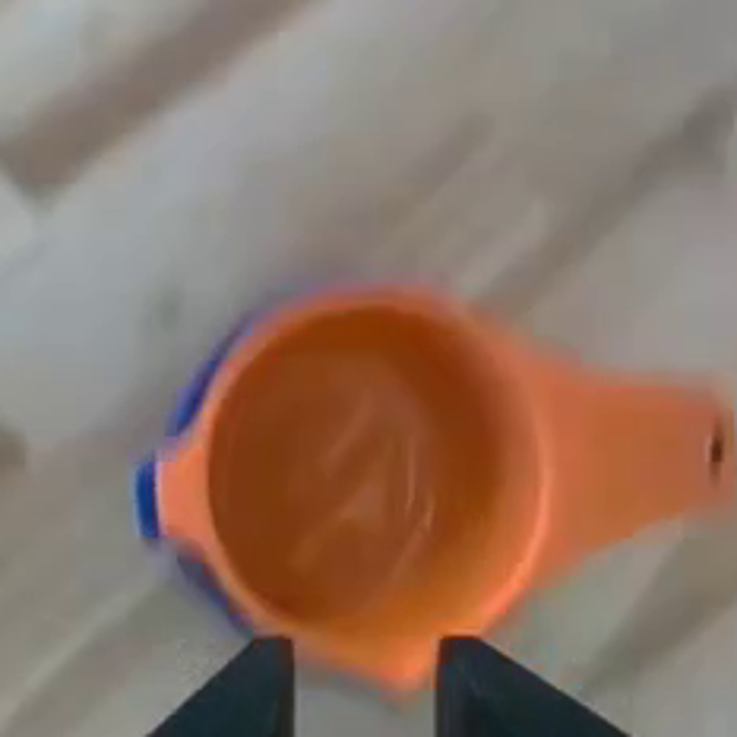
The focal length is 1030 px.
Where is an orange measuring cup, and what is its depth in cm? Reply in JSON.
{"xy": [409, 463], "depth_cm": 26.2}
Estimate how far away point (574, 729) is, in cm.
8.3
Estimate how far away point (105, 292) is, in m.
0.255
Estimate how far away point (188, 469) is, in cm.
20.3
